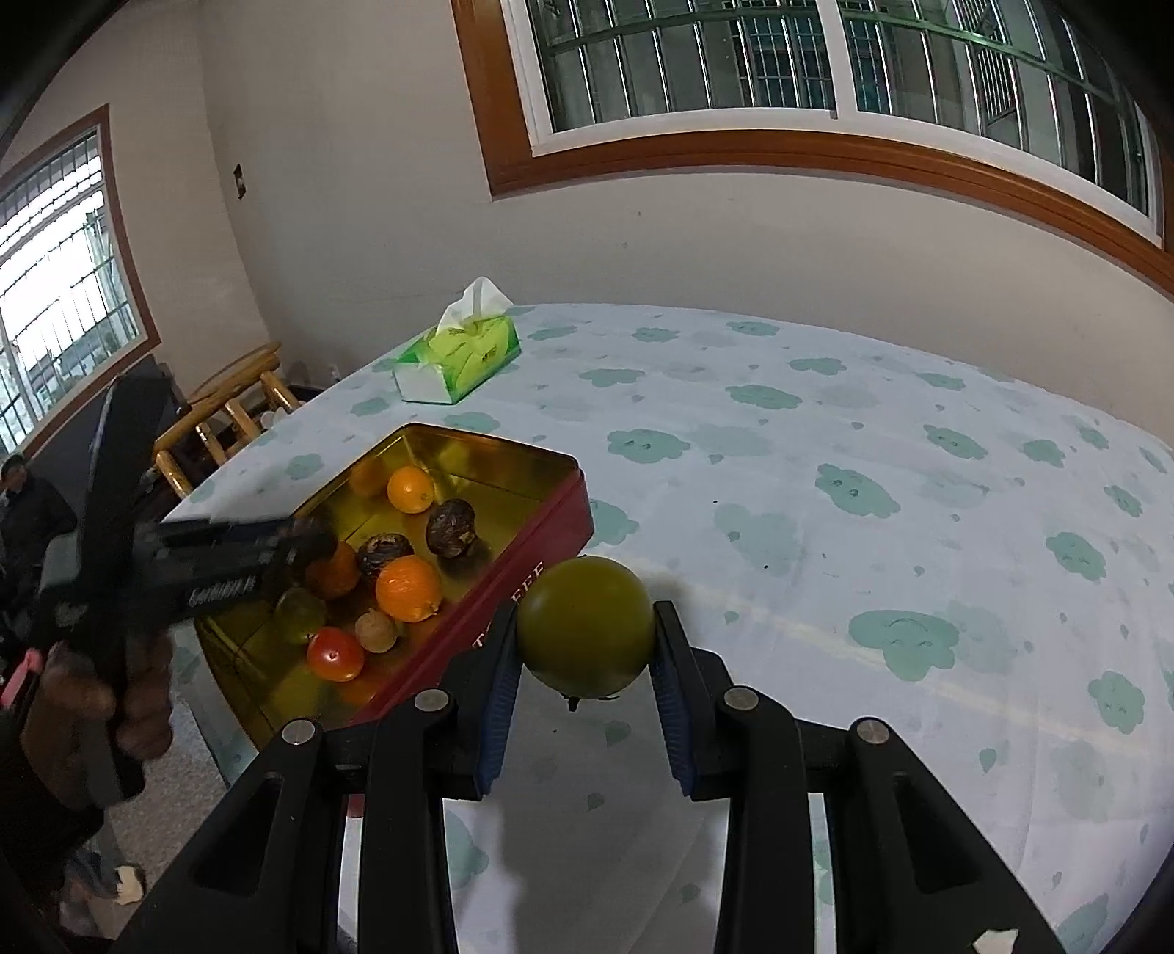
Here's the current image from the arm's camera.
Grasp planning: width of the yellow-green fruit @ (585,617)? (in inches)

1.3 in.

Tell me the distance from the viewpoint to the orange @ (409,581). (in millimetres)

233 mm.

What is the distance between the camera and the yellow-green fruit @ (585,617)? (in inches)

3.9 in.

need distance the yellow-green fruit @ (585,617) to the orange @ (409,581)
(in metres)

0.166 m.

